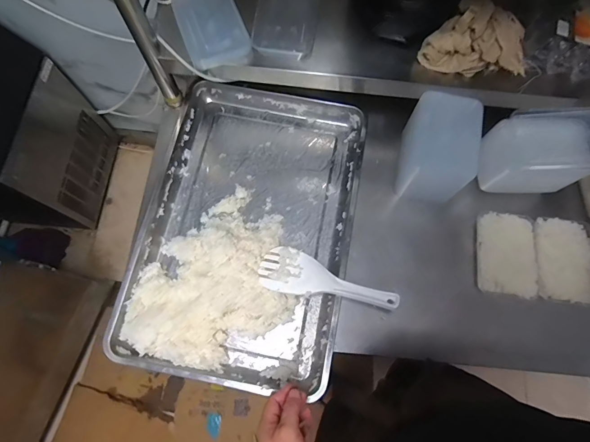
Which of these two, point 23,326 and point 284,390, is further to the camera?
point 23,326

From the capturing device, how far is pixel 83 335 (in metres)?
1.273

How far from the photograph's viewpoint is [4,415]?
1.331 meters

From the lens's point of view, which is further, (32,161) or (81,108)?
(81,108)

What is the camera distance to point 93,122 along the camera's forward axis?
4.606 ft

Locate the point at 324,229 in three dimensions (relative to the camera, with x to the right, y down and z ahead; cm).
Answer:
(6.0, 1.7, 71.6)

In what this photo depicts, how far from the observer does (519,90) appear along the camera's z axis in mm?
659

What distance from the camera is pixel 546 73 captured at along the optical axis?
2.144 feet

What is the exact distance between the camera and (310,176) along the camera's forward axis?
0.751 metres

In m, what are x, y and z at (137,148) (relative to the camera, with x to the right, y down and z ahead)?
(-0.739, -0.342, 1.651)

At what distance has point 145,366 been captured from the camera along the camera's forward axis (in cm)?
58.6

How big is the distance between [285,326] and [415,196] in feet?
1.198

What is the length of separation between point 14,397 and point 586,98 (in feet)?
6.577

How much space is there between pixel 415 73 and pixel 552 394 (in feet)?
4.380

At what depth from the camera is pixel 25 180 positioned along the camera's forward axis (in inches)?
42.95

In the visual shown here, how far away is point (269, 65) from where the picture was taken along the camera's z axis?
2.180 feet

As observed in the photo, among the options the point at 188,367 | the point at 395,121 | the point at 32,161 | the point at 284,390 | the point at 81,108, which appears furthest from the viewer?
the point at 81,108

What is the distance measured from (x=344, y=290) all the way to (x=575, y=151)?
49.3 cm

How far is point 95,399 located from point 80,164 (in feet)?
2.982

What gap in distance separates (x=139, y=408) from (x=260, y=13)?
4.579ft

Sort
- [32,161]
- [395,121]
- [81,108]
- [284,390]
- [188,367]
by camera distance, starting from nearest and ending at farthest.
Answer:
1. [284,390]
2. [188,367]
3. [395,121]
4. [32,161]
5. [81,108]

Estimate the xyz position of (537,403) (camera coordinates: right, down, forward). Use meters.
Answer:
(0.900, 0.677, 1.306)
